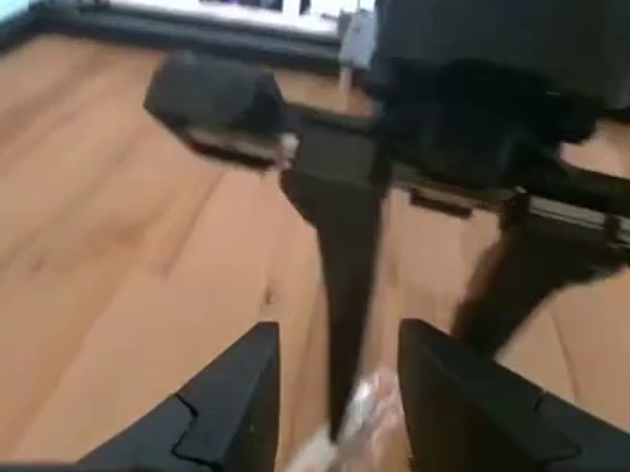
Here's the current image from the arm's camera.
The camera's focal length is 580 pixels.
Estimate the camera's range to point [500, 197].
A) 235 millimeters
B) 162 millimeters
B)
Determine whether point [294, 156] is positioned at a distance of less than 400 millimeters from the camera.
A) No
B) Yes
B)
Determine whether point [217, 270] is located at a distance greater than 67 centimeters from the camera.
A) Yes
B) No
B)
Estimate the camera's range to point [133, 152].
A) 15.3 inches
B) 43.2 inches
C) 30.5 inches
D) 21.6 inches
A)
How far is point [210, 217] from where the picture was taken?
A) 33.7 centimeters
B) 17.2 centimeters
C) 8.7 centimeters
A)
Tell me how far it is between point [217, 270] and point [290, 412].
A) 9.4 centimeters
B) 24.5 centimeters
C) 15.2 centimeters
A)
